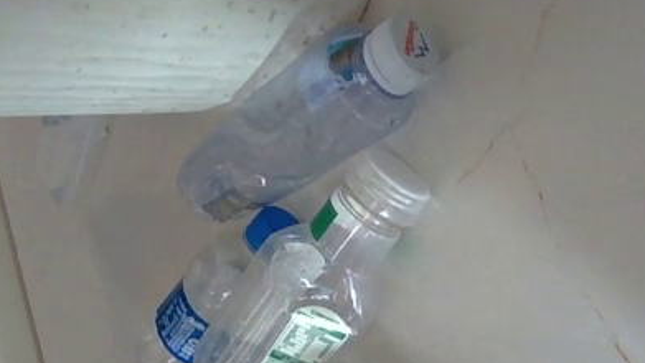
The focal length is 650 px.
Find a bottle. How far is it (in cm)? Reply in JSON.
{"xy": [340, 98], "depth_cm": 29.3}
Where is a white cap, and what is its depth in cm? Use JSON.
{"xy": [400, 51], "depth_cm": 27.4}
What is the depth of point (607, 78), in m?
0.255
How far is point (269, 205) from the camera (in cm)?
37.8
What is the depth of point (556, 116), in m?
0.272
